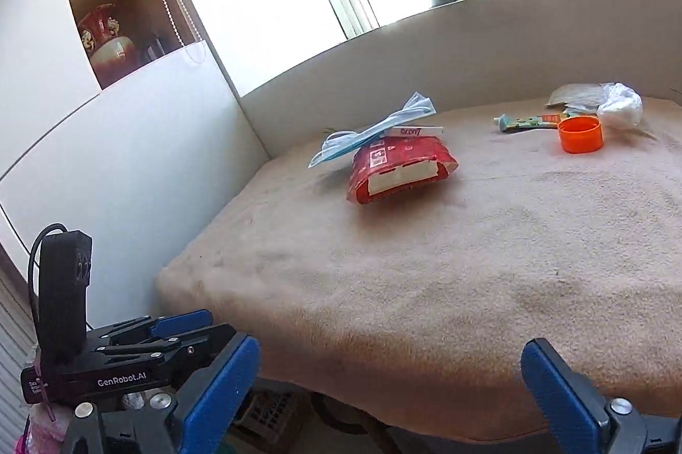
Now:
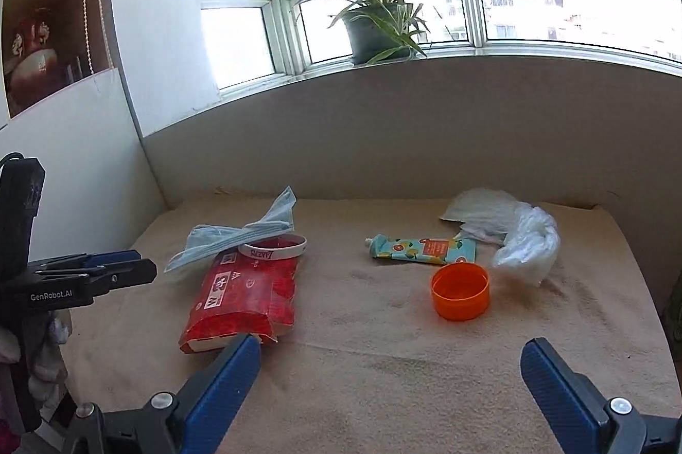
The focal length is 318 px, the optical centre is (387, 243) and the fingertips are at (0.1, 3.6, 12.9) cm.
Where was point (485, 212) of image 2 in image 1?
[581, 94]
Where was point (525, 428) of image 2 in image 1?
[658, 201]
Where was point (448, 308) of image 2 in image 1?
[575, 142]
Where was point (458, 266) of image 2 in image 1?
[573, 119]
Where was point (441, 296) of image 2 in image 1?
[569, 132]
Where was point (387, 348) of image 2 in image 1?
[538, 170]
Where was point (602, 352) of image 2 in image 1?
out of view
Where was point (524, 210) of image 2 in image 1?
[610, 86]
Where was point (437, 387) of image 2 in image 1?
[586, 185]
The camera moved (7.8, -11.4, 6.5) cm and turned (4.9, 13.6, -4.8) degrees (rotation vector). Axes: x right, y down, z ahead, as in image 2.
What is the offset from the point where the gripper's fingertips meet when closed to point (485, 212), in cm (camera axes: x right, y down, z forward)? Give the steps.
Same point in image 1: (581, 94)
Lens distortion: too large to triangulate
Depth by eye ≈ 32.5 cm
Right of the camera ≈ 10.4 cm
Down from the camera ≈ -3.3 cm
Offset = (right, down, depth) − fingertips = (10.4, -3.3, 32.5) − (0.1, 3.6, 12.9) = (10.3, -6.9, 19.6) cm
Between the fingers? no
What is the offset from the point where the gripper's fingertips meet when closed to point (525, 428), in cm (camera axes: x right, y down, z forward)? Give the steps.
Same point in image 1: (658, 201)
Lens distortion: too large to triangulate
Depth by eye ≈ 15.8 cm
Right of the camera ≈ 8.5 cm
Down from the camera ≈ 11.4 cm
Offset = (right, down, depth) − fingertips = (8.5, 11.4, 15.8) − (0.1, 3.6, 12.9) = (8.4, 7.8, 2.9) cm
Between the fingers? no
